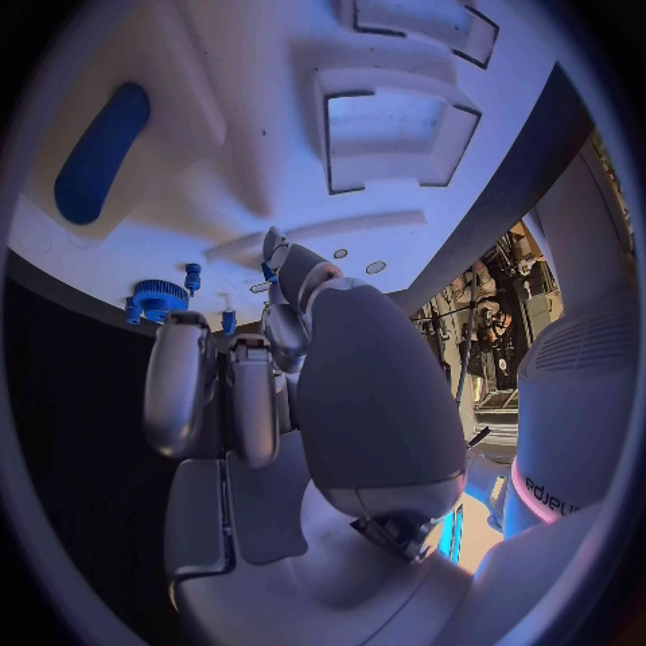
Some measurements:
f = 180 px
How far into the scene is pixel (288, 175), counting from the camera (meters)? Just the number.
0.09
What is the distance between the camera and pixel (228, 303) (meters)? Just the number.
0.21
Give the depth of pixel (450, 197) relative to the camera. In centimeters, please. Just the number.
11
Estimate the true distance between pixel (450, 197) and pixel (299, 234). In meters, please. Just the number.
0.13
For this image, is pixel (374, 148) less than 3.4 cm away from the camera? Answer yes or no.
no
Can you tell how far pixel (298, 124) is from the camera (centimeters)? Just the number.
6
